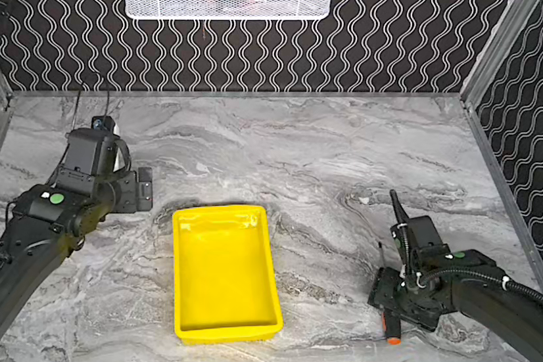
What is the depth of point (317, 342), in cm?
85.6
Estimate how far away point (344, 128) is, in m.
1.177
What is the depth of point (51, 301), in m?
0.900
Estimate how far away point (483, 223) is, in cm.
100.2
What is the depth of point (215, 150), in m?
1.120
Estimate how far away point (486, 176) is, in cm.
107.5
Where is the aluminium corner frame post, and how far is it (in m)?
(515, 22), 1.067 m
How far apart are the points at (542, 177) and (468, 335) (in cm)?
36.8
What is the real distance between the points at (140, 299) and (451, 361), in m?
0.553
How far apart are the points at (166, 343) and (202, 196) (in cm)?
30.9
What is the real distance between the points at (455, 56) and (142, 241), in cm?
85.2
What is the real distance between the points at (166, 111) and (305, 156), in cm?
35.1
